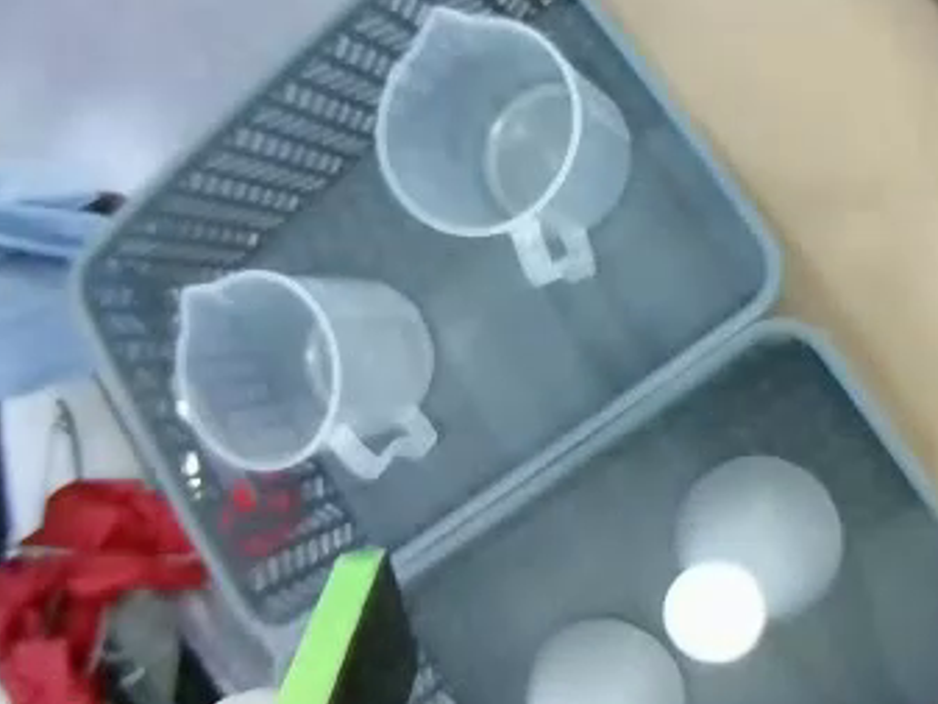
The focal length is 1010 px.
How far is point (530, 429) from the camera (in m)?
0.536
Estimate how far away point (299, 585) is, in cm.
48.6
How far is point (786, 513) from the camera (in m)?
0.466
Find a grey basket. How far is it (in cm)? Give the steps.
Pixel: (285, 193)
Edges: (144, 460), (653, 80)
Apparent size = √((653 - 144)² + (460 - 80)²) = 635 px
Real size ≈ 32.5 cm
Depth = focal length × real size / apparent size = 1010 × 32.5 / 635 = 51.7 cm
